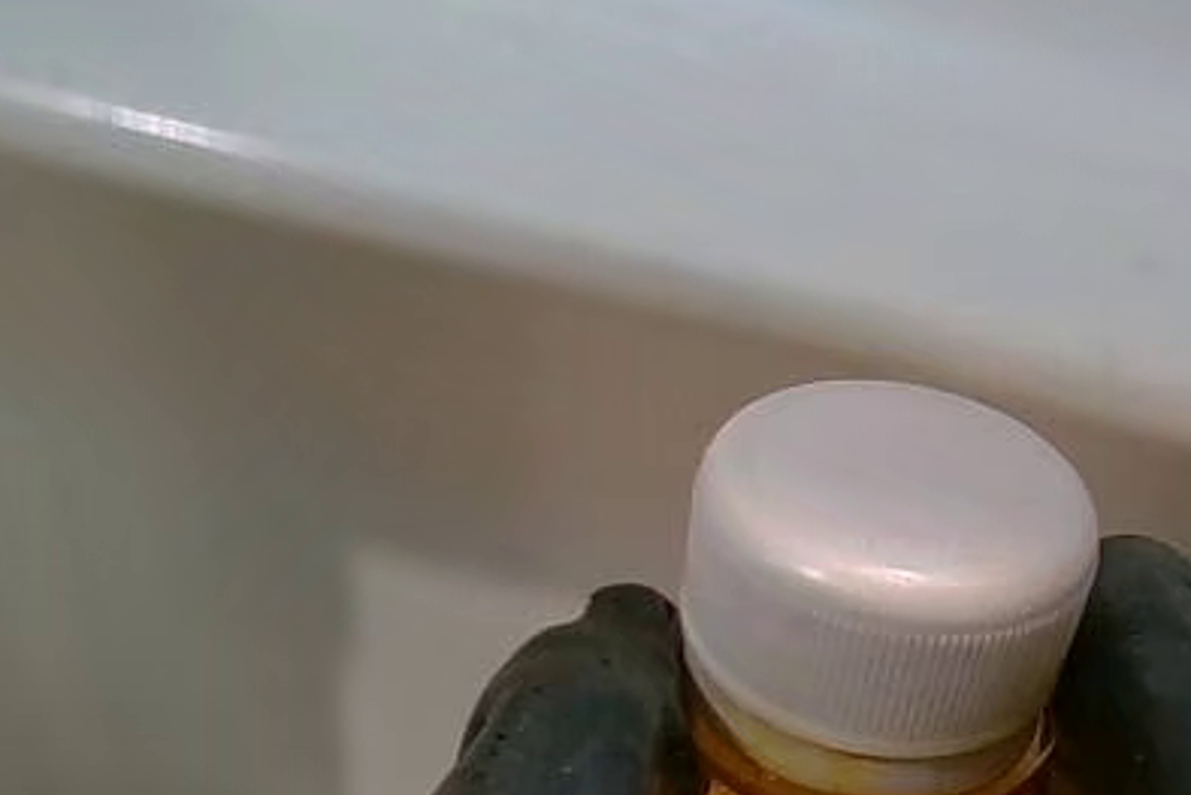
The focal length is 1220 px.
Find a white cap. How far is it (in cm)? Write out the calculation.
Position in the image: (896, 542)
Edges: (690, 538), (1084, 603)
Span in the image = √((1084 - 690)² + (603 - 538)²) = 399 px
Actual span ≈ 2.6 cm
Depth = focal length × actual span / span in the image = 1220 × 2.6 / 399 = 7.9 cm
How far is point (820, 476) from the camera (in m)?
0.080
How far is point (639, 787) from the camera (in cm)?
6.8
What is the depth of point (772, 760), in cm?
8.0
